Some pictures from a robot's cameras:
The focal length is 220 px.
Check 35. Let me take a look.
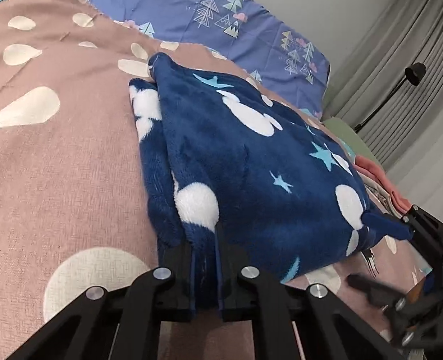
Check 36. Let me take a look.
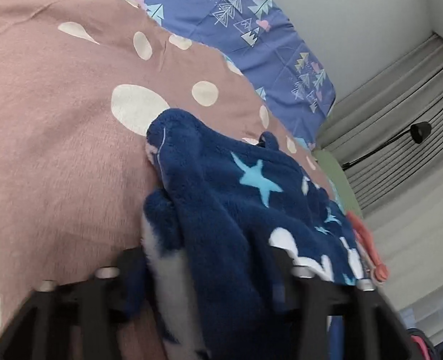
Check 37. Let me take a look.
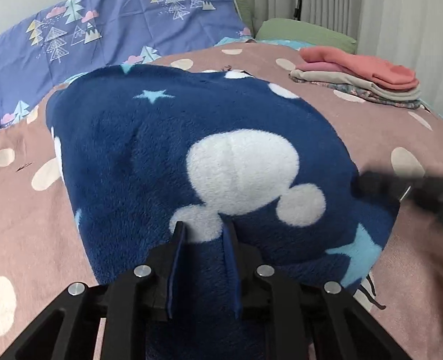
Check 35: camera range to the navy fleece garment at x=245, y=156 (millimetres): 157
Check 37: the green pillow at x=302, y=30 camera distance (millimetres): 849
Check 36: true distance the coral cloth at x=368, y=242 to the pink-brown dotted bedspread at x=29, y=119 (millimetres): 821
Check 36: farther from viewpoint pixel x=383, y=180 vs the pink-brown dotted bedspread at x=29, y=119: pixel x=383, y=180
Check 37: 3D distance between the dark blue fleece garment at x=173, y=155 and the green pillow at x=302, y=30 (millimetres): 1112
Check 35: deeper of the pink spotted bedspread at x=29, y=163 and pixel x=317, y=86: pixel x=317, y=86
